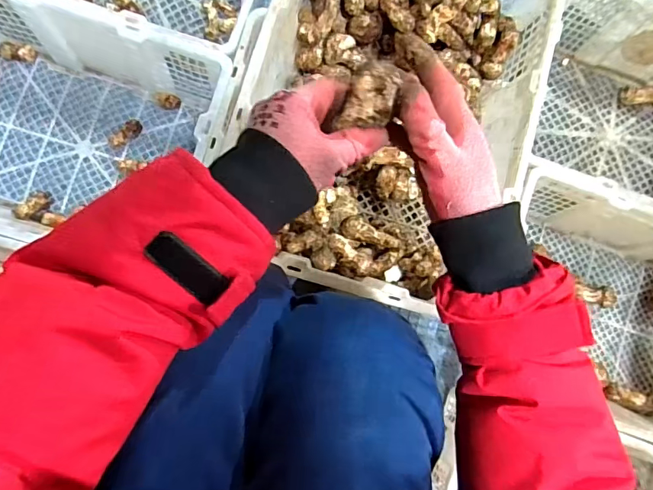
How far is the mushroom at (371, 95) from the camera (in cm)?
33.8
